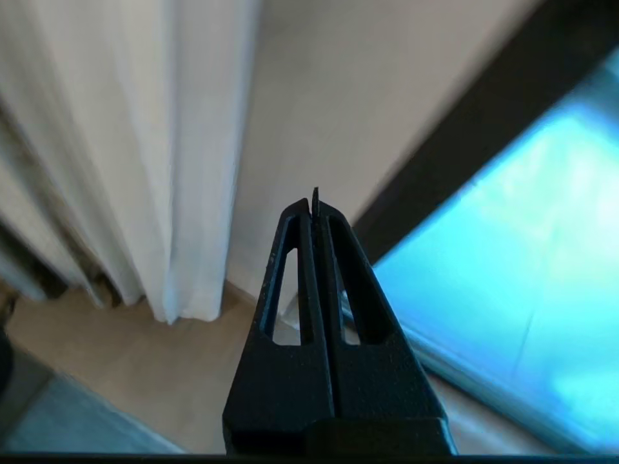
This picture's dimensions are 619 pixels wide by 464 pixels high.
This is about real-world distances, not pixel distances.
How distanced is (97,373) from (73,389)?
0.215 ft

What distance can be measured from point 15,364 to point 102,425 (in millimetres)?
270

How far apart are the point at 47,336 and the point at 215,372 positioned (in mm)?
445

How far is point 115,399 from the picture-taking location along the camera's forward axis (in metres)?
1.004

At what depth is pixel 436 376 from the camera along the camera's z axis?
1226 mm

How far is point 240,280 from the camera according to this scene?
1013 mm

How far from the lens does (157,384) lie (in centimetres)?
103.5

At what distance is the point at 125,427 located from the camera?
3.231 feet

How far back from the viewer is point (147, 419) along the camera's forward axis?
1.000 meters

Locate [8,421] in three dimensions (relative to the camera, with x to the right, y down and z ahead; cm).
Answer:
(-72.5, 45.6, 93.6)

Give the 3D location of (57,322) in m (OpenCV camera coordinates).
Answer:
(-0.664, 0.238, 1.040)

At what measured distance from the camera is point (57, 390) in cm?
98.5

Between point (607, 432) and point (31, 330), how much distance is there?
4.812 ft

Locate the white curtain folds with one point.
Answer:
(172,162)

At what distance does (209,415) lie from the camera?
1.034 m
